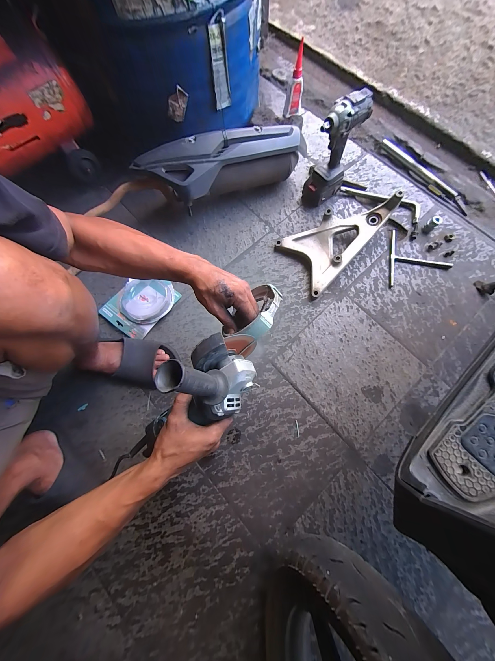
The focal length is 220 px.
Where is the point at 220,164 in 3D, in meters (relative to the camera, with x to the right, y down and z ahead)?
(-0.074, -0.451, 0.595)

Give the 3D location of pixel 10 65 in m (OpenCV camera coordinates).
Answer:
(-0.558, -0.625, 0.516)

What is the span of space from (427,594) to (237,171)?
109.9cm

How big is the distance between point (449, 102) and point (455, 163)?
0.283 metres

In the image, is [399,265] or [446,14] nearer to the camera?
[399,265]

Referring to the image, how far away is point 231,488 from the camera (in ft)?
1.689

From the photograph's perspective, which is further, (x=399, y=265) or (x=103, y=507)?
(x=399, y=265)

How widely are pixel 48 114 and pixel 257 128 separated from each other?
56.8cm

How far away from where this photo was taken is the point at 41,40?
529 millimetres

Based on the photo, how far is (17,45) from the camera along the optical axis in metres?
0.518

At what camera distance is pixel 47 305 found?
0.733ft

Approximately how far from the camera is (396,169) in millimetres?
779

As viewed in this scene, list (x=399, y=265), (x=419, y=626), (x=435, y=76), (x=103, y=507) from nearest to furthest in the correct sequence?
(x=419, y=626)
(x=103, y=507)
(x=399, y=265)
(x=435, y=76)

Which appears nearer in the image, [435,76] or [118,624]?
[118,624]

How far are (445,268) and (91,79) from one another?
1.160 m

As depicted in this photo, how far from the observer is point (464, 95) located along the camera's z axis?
0.877 meters

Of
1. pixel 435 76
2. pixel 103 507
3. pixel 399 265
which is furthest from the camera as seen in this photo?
pixel 435 76

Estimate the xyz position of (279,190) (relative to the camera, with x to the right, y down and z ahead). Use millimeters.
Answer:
(109, -473, 740)

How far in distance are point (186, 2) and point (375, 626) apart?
3.543ft

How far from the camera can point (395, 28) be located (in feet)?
3.205

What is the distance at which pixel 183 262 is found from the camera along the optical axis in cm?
35.2

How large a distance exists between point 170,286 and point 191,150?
0.354 meters

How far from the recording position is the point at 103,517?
28.4cm
